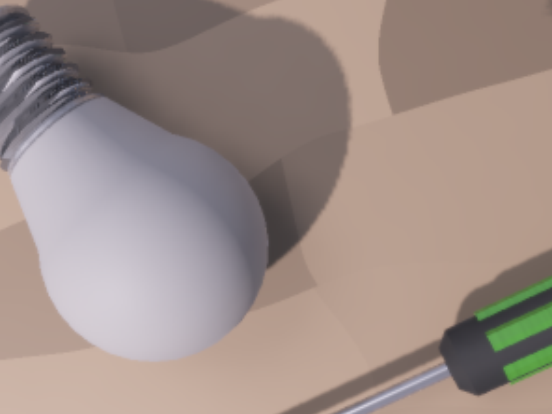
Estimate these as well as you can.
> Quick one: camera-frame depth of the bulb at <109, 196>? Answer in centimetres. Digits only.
16.5
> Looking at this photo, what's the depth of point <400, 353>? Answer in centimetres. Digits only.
20.3
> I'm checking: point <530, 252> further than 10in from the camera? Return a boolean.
false
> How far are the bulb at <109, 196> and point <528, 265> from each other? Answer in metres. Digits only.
0.093
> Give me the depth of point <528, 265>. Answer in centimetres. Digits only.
20.0
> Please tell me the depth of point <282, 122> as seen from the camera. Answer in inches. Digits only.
8.1
